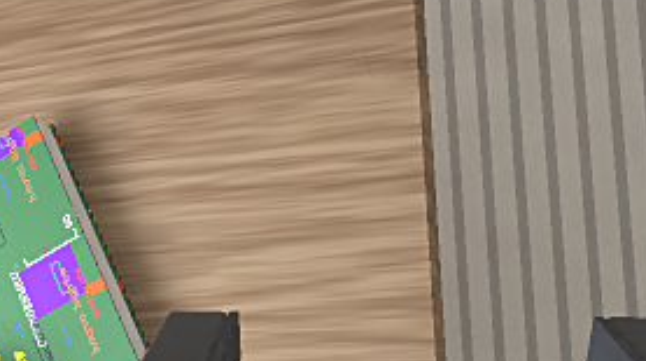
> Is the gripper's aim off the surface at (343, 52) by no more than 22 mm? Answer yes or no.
no
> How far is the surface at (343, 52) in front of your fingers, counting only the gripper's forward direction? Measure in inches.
6.7 in forward.
